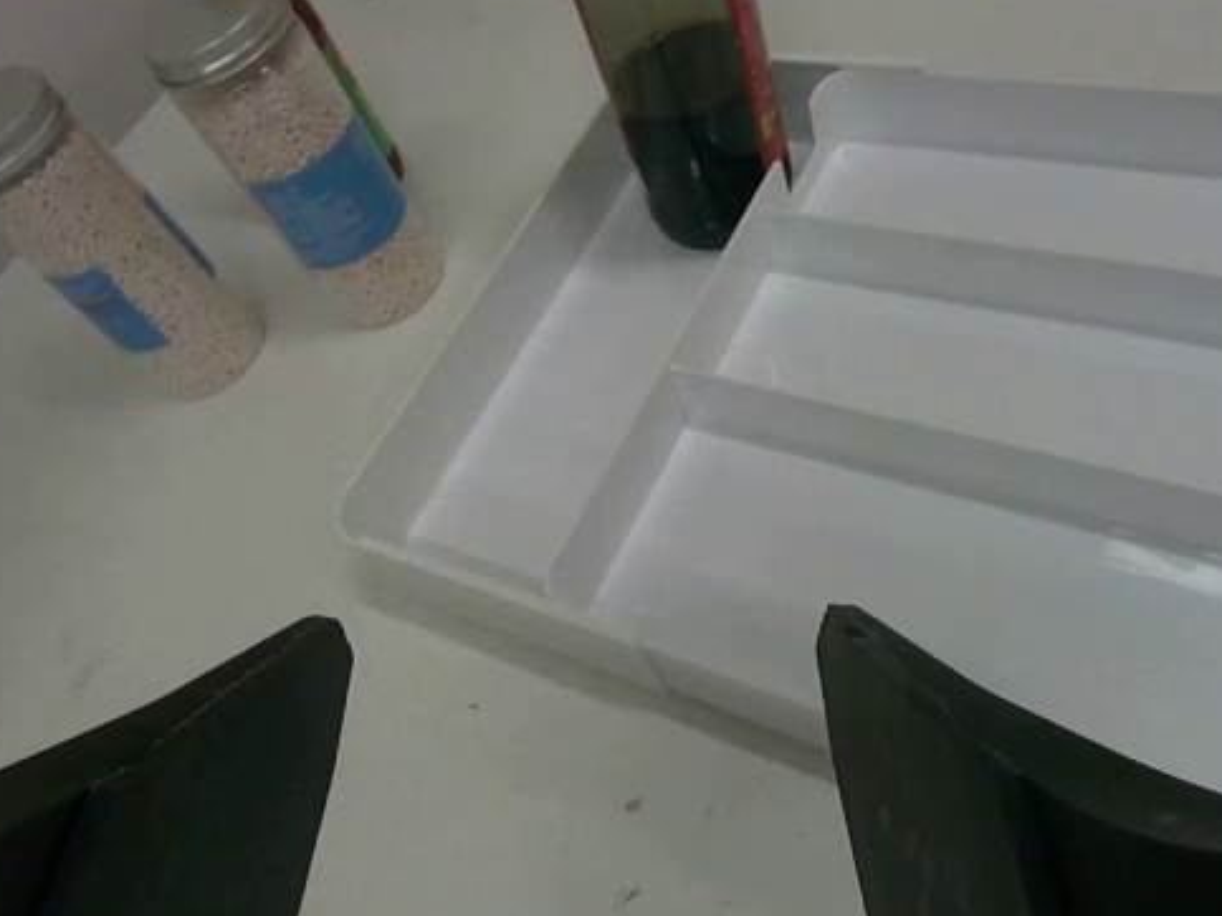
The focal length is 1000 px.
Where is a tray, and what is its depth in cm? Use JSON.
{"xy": [1046, 388], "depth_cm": 34.6}
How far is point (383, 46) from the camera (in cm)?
61.3
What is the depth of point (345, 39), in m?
0.634
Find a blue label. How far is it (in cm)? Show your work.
Position in the image: (337, 211)
Opposite edges: (287, 237), (388, 167)
Size in the image = √((388 - 287)² + (237 - 167)²) = 123 px
True size ≈ 5.3 cm
Depth = focal length × true size / size in the image = 1000 × 5.3 / 123 = 43.1 cm
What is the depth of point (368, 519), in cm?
37.6
